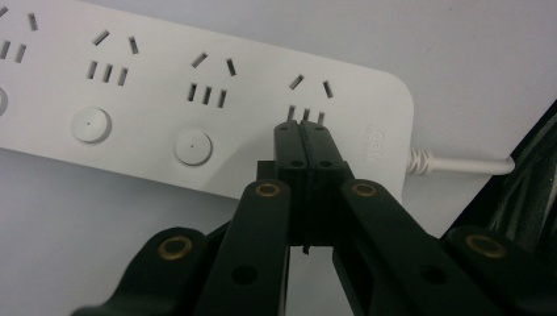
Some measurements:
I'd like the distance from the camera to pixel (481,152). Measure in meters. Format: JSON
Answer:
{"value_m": 0.157}
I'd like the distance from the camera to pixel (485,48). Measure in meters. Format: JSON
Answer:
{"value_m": 0.164}
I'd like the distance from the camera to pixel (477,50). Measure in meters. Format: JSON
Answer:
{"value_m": 0.163}
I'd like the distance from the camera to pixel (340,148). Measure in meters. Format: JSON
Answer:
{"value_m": 0.122}
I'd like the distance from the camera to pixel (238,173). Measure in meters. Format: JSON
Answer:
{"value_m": 0.119}
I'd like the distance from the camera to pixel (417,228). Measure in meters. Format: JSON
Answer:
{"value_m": 0.064}
